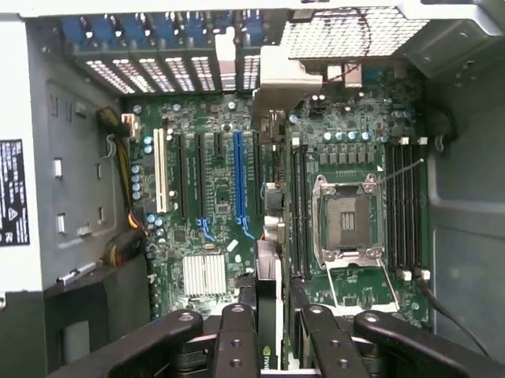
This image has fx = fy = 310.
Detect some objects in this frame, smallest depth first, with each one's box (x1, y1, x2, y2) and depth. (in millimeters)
- blue expansion slot: [61, 17, 87, 45], 207 mm
- blue expansion slot: [152, 13, 179, 46], 207 mm
- blue expansion slot: [115, 13, 148, 45], 207 mm
- blue expansion slot: [87, 15, 118, 46], 207 mm
- blue expansion slot: [185, 12, 208, 46], 208 mm
- blue expansion slot: [242, 9, 264, 46], 210 mm
- black cable: [417, 280, 491, 358], 303 mm
- white expansion slot: [153, 128, 168, 213], 316 mm
- black memory slot: [175, 135, 188, 220], 322 mm
- green computer motherboard: [127, 68, 429, 326], 323 mm
- blue expansion slot: [233, 131, 256, 239], 324 mm
- black memory slot: [195, 134, 205, 218], 324 mm
- black memory slot: [252, 132, 264, 216], 326 mm
- silver heatsink: [183, 255, 226, 296], 328 mm
- black memory slot: [290, 149, 301, 275], 331 mm
- black memory slot: [298, 145, 312, 279], 331 mm
- black memory slot: [413, 146, 422, 265], 335 mm

